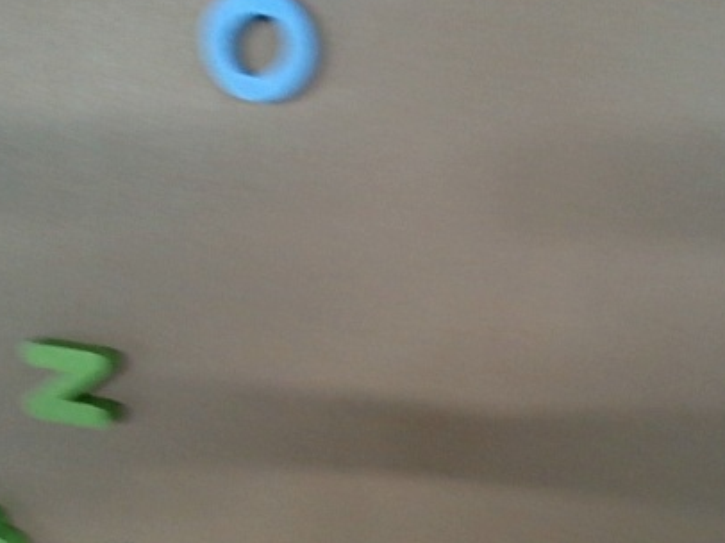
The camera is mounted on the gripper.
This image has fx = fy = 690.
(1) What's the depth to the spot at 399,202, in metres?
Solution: 0.222 m
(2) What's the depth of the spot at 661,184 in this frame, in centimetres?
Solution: 20.7 cm
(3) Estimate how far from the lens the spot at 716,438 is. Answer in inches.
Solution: 8.6 in
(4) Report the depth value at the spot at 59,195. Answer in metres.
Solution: 0.241 m
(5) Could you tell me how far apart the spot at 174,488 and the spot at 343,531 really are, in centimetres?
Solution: 6.6 cm
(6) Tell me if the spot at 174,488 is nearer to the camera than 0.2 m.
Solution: No
